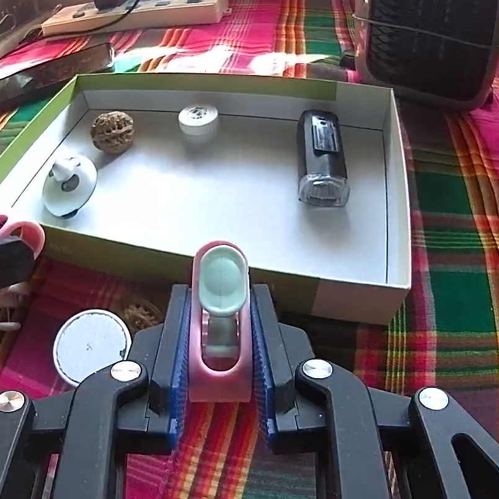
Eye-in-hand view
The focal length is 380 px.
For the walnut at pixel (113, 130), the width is 3cm.
